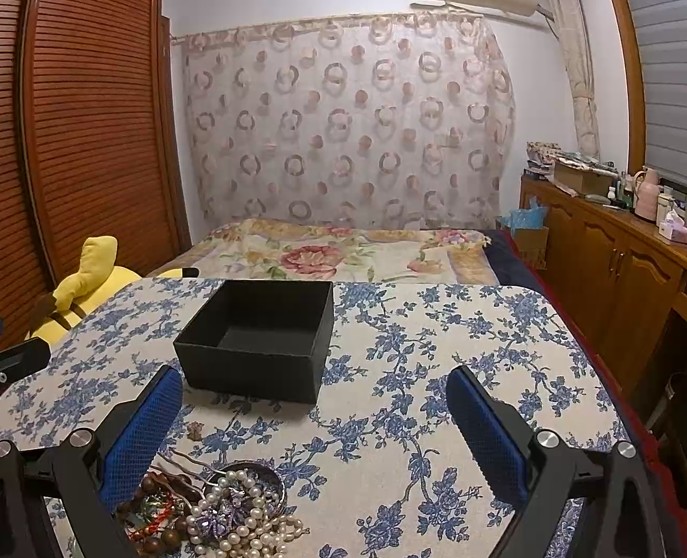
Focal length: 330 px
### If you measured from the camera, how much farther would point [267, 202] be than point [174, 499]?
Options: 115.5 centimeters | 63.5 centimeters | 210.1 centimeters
210.1 centimeters

